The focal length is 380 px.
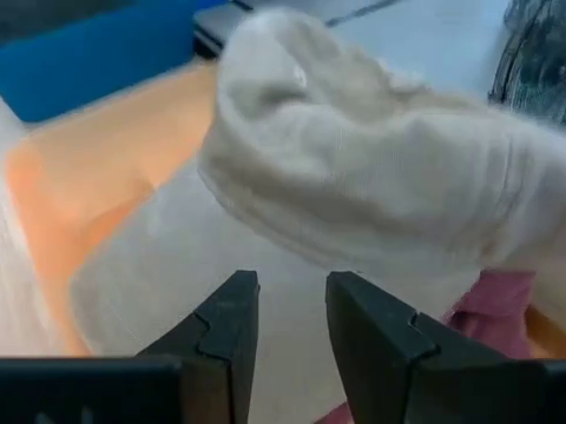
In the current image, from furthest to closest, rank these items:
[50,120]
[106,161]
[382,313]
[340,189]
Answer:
[50,120]
[106,161]
[340,189]
[382,313]

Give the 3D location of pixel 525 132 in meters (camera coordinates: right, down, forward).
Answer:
(0.078, -0.026, 0.129)

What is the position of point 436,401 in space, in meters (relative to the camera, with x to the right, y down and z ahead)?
(0.022, 0.027, 0.055)

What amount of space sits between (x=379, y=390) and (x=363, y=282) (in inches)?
1.08

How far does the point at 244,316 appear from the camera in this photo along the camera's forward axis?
0.07m

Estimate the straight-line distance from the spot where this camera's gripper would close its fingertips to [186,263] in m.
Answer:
0.05

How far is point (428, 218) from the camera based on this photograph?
13.1 centimetres

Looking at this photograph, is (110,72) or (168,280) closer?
(168,280)

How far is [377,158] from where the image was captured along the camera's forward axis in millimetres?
131

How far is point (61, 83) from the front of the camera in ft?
0.96

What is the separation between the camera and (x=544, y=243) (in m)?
0.13

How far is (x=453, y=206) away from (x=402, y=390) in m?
0.08

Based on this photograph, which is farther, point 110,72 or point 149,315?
point 110,72

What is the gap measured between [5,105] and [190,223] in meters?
0.28

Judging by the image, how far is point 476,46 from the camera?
2046mm

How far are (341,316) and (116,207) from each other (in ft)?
0.65

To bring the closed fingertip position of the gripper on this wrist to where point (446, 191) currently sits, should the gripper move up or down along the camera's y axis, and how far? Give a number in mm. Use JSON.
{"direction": "up", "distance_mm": 26}

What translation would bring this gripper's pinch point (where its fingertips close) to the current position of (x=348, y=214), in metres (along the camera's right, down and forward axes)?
(0.020, -0.018, 0.025)

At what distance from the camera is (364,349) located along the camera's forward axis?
7.9cm

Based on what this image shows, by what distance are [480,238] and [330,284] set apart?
65 millimetres

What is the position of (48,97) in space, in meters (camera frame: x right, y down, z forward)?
(-0.190, -0.093, 0.295)

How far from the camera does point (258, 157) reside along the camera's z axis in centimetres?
13.7

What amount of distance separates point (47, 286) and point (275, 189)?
0.16m

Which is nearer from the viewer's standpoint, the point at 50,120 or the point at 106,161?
the point at 106,161

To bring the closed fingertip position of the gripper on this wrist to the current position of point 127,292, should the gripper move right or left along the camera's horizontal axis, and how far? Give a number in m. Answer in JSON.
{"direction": "left", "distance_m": 0.059}

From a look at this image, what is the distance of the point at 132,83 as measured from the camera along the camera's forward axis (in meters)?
0.33

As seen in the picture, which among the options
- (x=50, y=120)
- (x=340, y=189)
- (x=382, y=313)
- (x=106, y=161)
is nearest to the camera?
(x=382, y=313)
